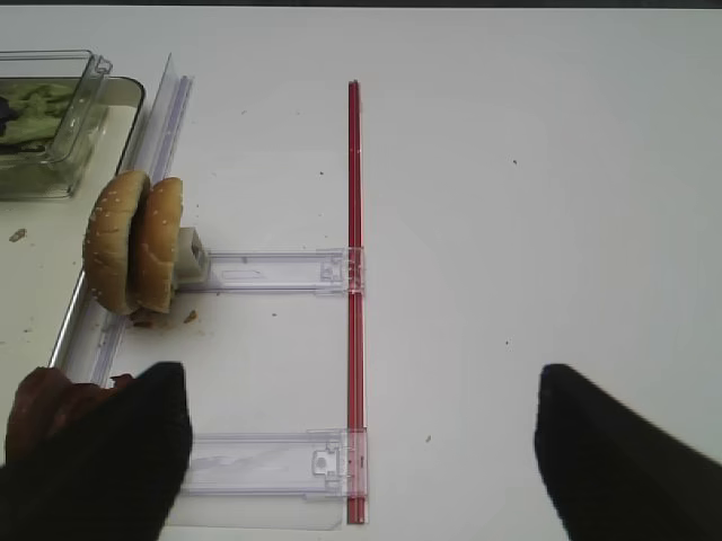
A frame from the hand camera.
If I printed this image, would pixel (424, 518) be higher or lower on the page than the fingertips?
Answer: Lower
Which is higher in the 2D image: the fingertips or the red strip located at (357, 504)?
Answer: The fingertips
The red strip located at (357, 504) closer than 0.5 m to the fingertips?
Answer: Yes
